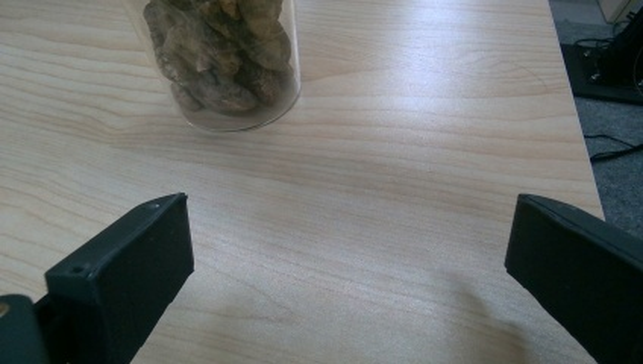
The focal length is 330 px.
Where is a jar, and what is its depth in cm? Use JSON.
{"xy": [220, 43], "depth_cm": 11.8}
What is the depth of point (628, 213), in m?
0.80
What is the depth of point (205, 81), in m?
0.13
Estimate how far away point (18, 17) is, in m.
0.22
